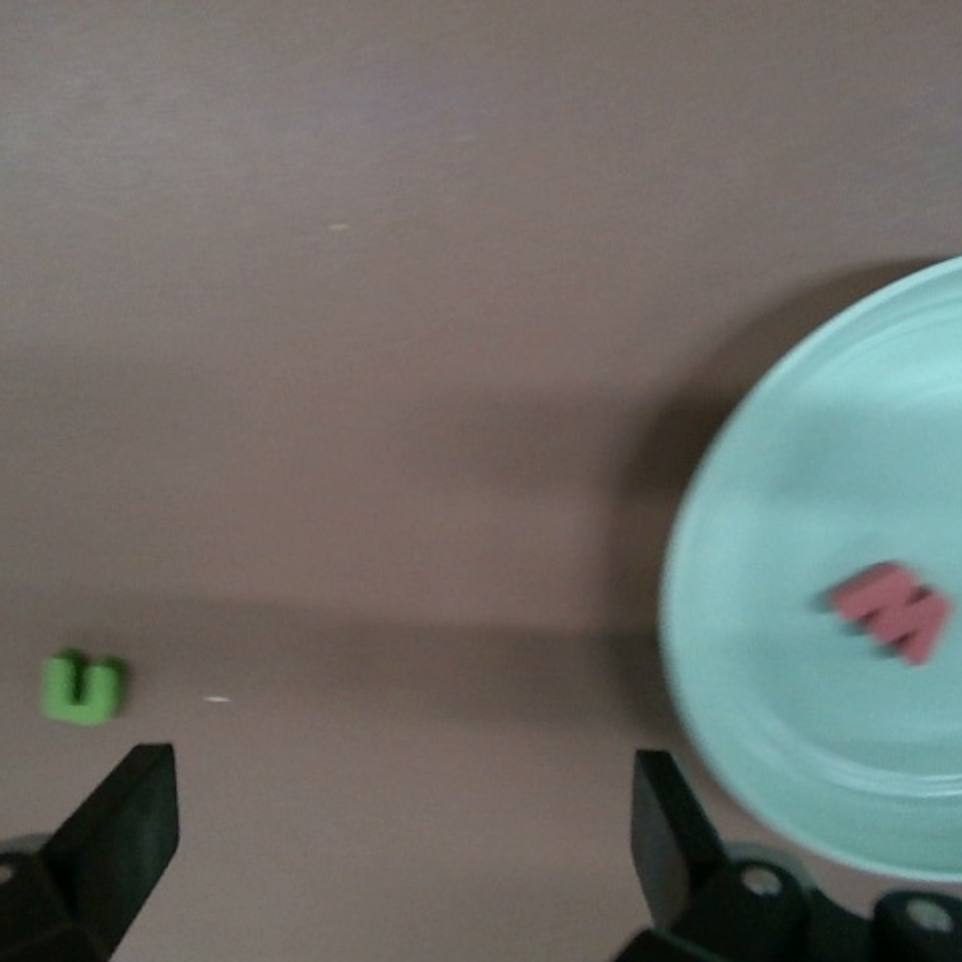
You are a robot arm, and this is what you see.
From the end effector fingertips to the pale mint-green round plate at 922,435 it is 7 in.
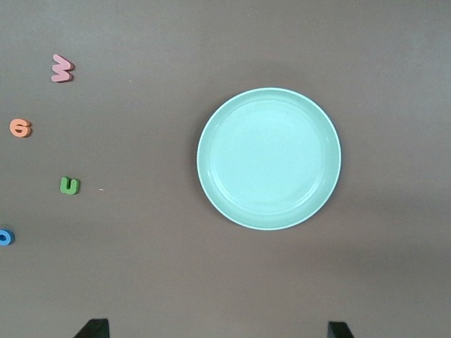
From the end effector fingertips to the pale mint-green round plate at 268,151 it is 15 in.
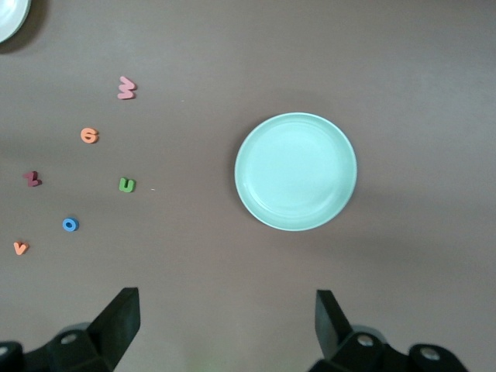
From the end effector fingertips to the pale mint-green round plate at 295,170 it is 15 in.
